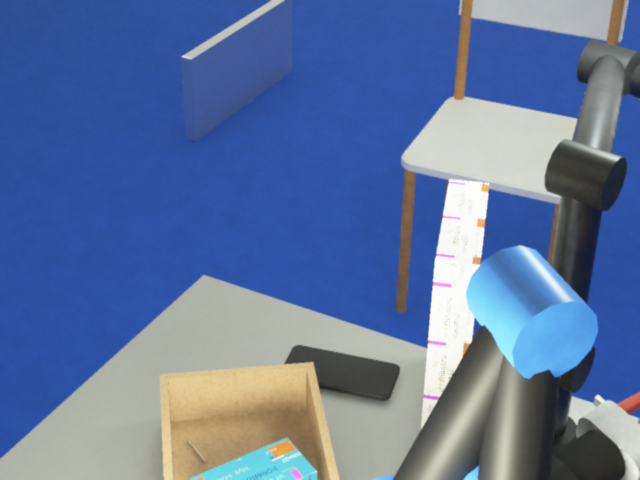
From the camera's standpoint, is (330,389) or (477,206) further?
(330,389)

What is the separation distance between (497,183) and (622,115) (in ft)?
5.011

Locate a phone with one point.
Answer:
[348,372]

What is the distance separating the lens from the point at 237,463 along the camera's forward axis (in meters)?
1.298

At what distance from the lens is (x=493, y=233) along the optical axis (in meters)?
3.335

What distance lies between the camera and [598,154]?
1202 millimetres

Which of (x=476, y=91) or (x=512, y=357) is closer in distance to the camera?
(x=512, y=357)

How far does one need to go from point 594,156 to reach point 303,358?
56.1 cm

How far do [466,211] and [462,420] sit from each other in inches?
15.37

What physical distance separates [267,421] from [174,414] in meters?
0.122

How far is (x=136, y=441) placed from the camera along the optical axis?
144.9 cm

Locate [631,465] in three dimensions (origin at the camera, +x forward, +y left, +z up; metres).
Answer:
(1.097, -0.304, -0.220)

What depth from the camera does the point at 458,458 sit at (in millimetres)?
1064

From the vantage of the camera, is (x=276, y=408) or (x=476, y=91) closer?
(x=276, y=408)

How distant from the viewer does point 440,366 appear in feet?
4.498

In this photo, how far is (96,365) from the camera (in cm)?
278.9

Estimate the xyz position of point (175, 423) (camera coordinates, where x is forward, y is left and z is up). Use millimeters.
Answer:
(1475, 190, -241)

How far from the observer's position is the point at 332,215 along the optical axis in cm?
340.6
